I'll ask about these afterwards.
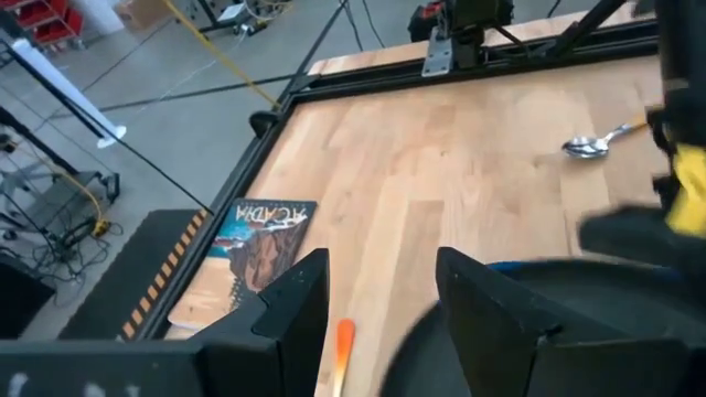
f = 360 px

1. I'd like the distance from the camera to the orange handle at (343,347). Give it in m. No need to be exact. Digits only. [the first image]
0.4
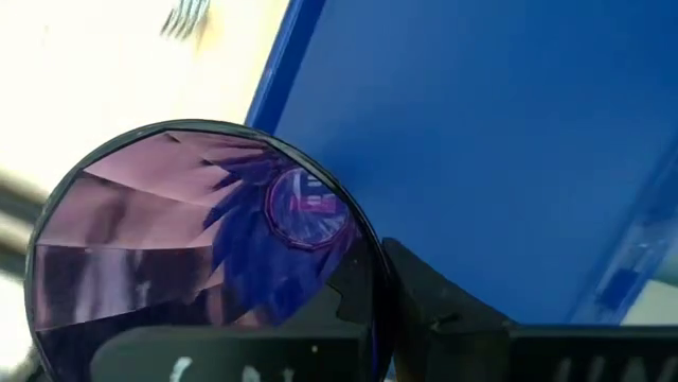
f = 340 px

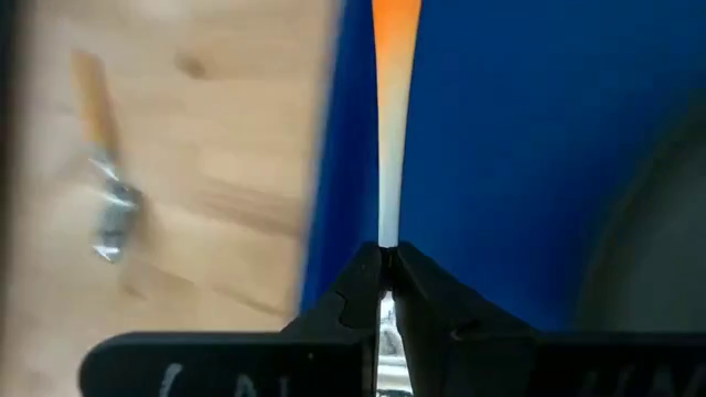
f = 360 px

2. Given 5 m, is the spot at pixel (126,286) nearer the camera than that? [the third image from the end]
Yes.
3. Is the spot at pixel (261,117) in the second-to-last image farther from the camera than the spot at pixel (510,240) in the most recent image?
Yes.
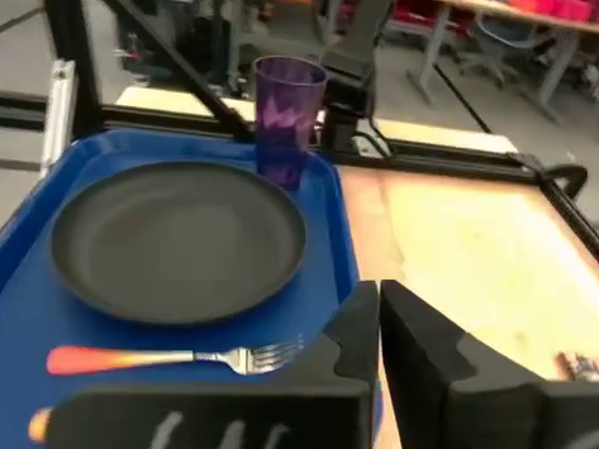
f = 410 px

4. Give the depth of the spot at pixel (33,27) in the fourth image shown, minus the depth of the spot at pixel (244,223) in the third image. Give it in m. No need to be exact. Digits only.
2.8
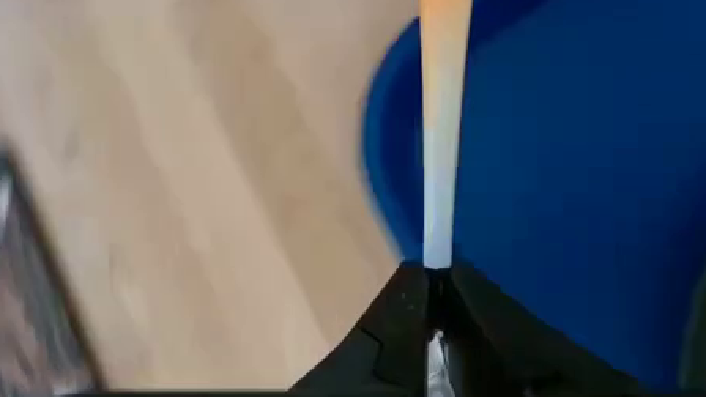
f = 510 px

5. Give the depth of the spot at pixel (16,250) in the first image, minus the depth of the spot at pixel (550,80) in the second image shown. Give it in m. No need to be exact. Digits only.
2.3
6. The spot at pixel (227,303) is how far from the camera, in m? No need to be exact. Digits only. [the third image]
0.2
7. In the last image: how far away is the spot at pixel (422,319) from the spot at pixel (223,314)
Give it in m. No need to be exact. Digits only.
0.2
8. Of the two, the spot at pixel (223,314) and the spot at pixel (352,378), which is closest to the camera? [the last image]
spot at pixel (352,378)
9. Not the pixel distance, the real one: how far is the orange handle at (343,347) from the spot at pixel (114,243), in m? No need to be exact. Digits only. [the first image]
2.5
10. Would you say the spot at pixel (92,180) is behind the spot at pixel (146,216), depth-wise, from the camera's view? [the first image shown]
Yes.
